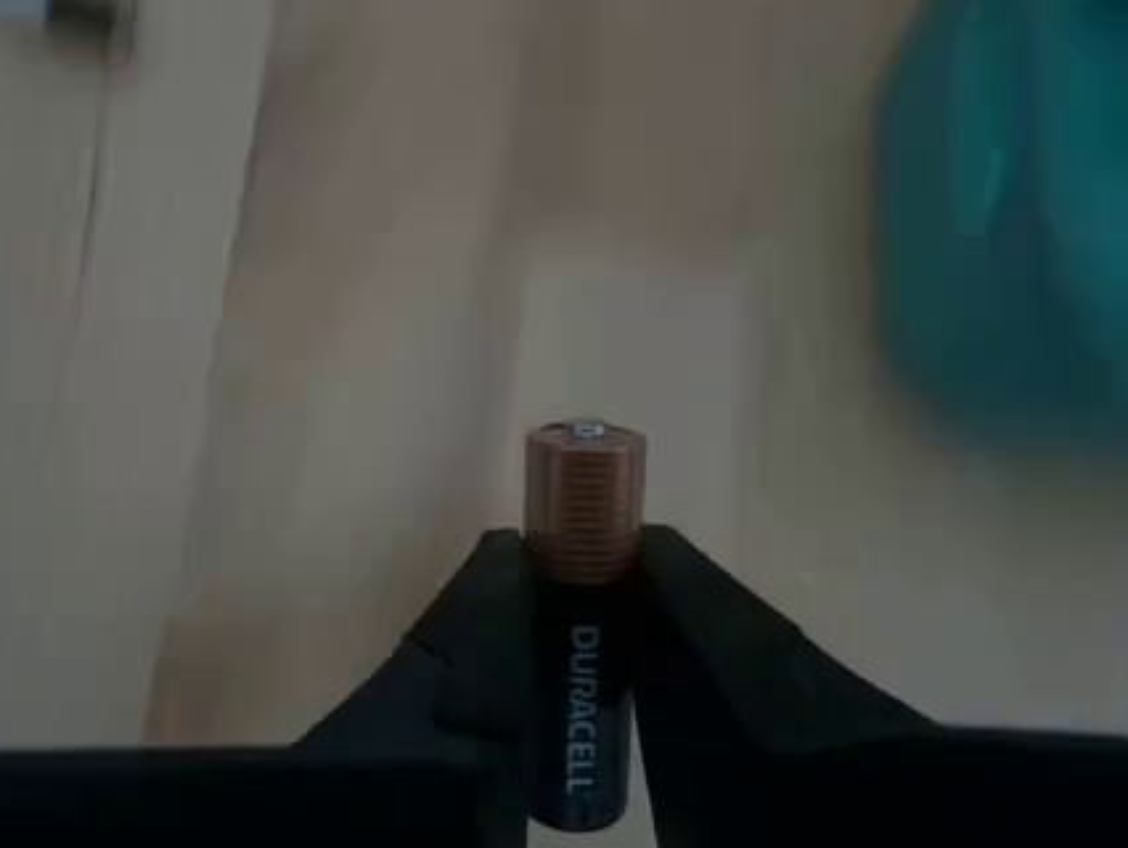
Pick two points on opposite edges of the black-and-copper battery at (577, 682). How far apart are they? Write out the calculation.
Actual size: about 4.4 cm
Edges: (572, 830), (587, 420)
Apparent size = sqrt((587 - 572)^2 + (830 - 420)^2) = 410 px
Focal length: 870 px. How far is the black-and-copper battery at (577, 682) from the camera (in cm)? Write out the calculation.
Depth = focal length * actual size / apparent size = 870 * 4.4 / 410 = 9.3 cm
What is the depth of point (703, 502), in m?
0.148
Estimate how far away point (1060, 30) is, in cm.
16.2
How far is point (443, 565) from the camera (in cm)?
14.3
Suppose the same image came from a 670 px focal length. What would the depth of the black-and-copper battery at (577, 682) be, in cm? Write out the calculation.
Depth = focal length * actual size / apparent size = 670 * 4.4 / 410 = 7.2 cm
